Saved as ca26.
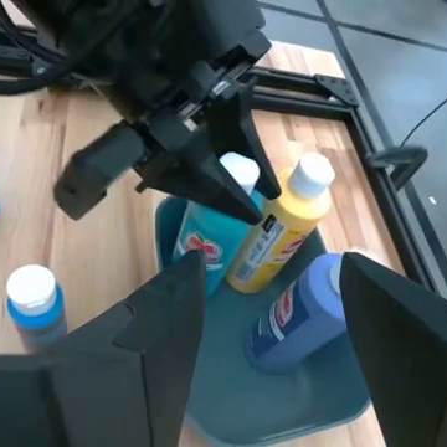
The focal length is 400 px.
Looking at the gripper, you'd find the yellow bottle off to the right in this shot.
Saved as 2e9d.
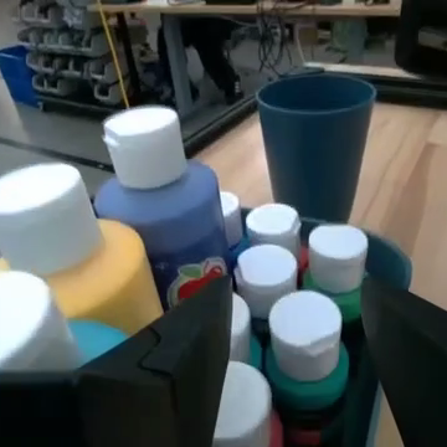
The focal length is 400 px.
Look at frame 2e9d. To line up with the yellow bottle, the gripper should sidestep left.
